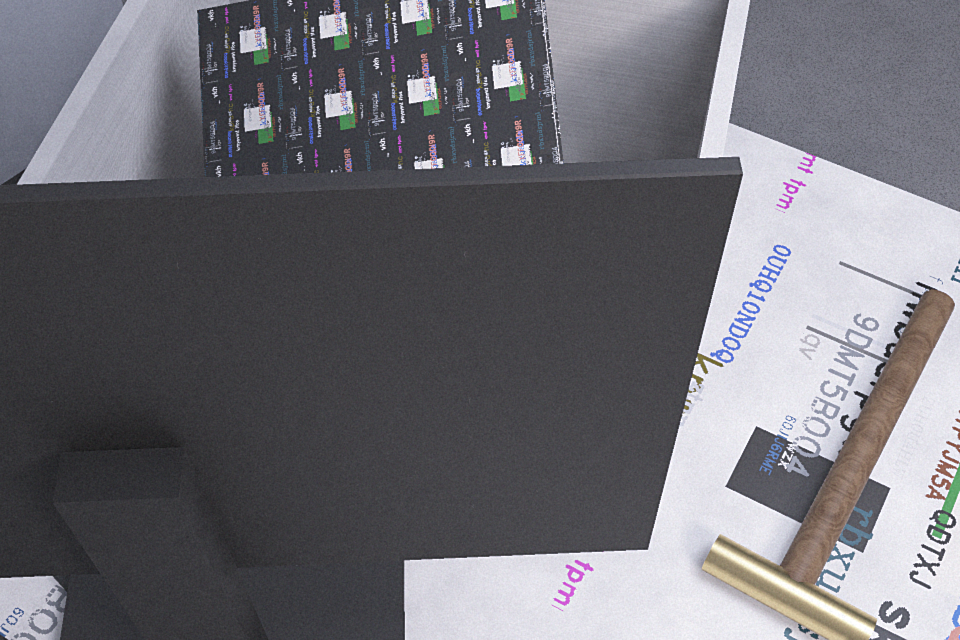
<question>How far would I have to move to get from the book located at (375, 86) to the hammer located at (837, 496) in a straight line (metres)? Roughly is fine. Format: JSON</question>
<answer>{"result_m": 0.41}</answer>
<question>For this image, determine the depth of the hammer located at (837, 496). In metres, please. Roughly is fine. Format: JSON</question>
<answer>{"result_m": 0.81}</answer>
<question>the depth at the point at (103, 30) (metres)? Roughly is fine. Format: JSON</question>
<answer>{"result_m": 1.40}</answer>
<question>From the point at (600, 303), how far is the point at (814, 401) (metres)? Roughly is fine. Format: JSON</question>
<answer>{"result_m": 0.46}</answer>
